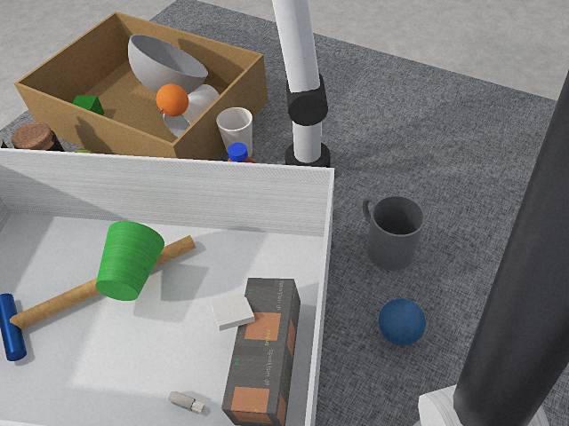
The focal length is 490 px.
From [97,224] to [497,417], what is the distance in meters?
0.726

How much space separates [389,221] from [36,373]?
1.950ft

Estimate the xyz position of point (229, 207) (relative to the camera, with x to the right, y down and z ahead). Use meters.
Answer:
(-0.091, -0.010, 0.820)

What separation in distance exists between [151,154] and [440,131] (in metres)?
0.574

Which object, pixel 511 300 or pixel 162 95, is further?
pixel 162 95

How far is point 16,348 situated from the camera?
72.3 cm

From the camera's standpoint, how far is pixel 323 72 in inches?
45.37

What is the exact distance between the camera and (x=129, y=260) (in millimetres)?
722

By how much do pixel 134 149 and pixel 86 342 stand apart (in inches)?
14.17

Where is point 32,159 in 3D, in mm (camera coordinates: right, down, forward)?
(-403, -86, 789)

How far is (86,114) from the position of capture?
921 mm

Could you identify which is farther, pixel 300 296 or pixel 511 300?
pixel 300 296

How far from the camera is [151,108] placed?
1095 millimetres

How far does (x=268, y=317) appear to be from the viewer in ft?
2.242

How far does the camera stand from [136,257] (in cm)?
72.9

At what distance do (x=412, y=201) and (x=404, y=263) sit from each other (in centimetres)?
10.1

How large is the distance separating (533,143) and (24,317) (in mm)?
963

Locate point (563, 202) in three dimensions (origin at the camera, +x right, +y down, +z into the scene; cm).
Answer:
(14.0, -0.5, 24.9)

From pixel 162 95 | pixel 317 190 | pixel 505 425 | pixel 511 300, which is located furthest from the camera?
pixel 162 95

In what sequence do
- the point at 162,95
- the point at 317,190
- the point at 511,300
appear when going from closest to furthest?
the point at 511,300
the point at 317,190
the point at 162,95

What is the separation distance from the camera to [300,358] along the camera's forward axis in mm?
718

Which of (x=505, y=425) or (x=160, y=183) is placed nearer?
(x=505, y=425)

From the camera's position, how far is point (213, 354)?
2.389 ft
